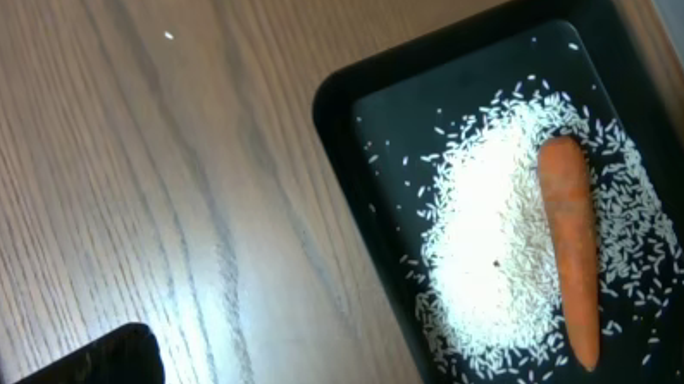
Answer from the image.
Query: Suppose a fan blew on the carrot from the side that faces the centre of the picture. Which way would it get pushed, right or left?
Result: right
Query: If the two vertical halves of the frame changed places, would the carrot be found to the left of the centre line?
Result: yes
